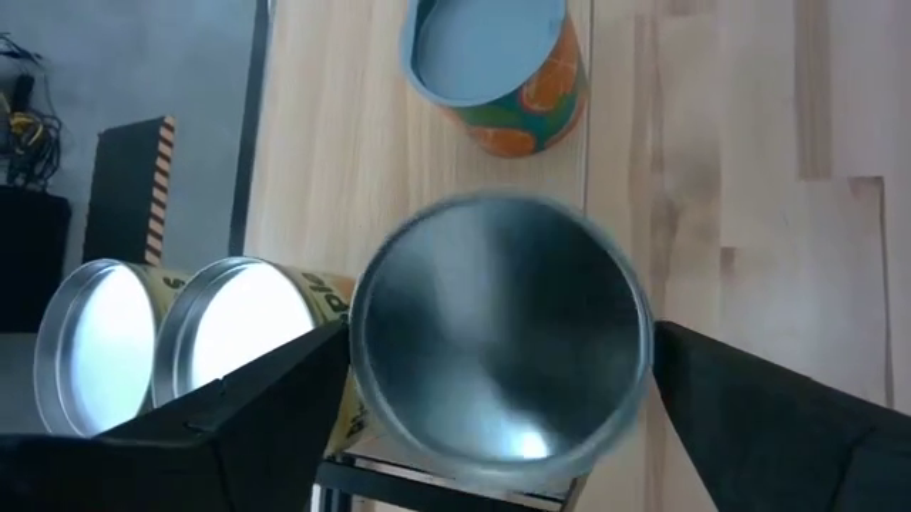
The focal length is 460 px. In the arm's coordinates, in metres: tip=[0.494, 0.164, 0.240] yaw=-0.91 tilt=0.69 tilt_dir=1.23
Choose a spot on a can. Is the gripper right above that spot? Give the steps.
Can: at (111, 299)
Spot straight below the gripper: (504, 340)
Offset right in the picture ≈ -0.150 m
Offset up in the picture ≈ 0.018 m
Picture right, in the arm's axes = (cos(yaw), sin(yaw)) = (cos(-0.91), sin(-0.91)) = (0.614, -0.790)
Picture up, in the arm's axes = (-sin(yaw), cos(yaw)) = (0.790, 0.614)
Move = offset right * picture right + offset up * picture up = -0.150 * (0.614, -0.790) + 0.018 * (0.790, 0.614) = (-0.078, 0.130) m
Target = tip + move = (0.494, 0.164) + (-0.078, 0.130) = (0.416, 0.294) m
Distance to move = sqrt((-0.078)^2 + 0.130^2) = 0.152 m
Lined up (within 0.02 m)? 0.152 >= 0.02, so no
